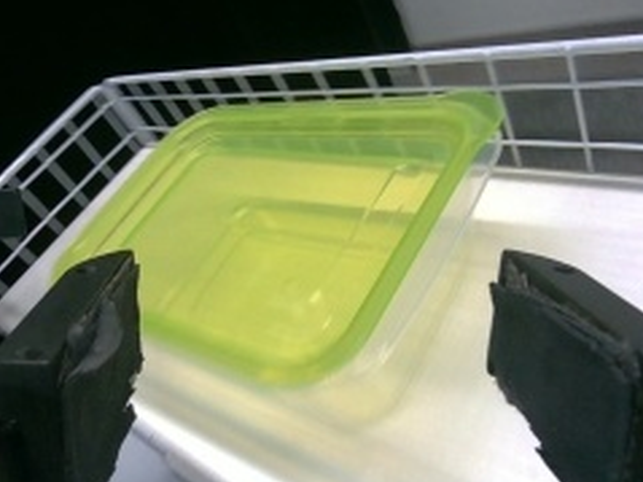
**Question:** The box at x=289, y=246: less than 10 cm from camera?
**Answer:** no

**Question:** Guess how far the spot at pixel x=388, y=370 is from the lens. No need to be exact.
**Answer:** approximately 19 cm

**Question:** Is the spot at pixel x=205, y=394 nearer than 9 cm to the camera or not?
**Answer:** no

**Question:** What's the distance from my viewpoint to the spot at pixel x=429, y=324? No need to be exact.
**Answer:** approximately 20 cm

**Question:** What's the straight distance from the spot at pixel x=388, y=370 over to the spot at pixel x=25, y=442? No need to be exact.
**Answer:** approximately 14 cm

**Question:** distance camera the spot at pixel x=525, y=25
No need to be exact.
**Answer:** approximately 172 cm

**Question:** Depth reading at the spot at pixel x=25, y=442? No need to be exact.
**Answer:** approximately 7 cm

**Question:** Which one's further back, the spot at pixel x=337, y=364 or the spot at pixel x=79, y=14?
**Answer:** the spot at pixel x=79, y=14

